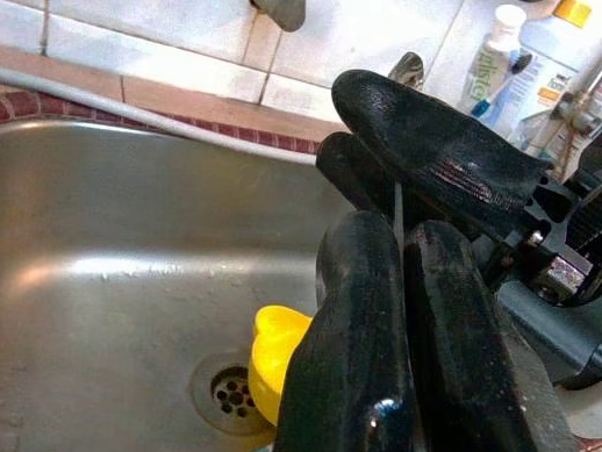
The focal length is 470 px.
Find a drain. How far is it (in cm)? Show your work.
Pixel: (219, 385)
Opposite edges: (209, 357), (241, 434)
Apparent span = √((241 - 209)² + (434 - 357)²) = 83 px
True span ≈ 7.2 cm
Distance from the camera = focal length · true span / apparent span = 470 · 7.2 / 83 = 40.8 cm
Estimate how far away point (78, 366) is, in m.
0.352
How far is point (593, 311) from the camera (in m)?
0.108
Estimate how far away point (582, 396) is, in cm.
11.5
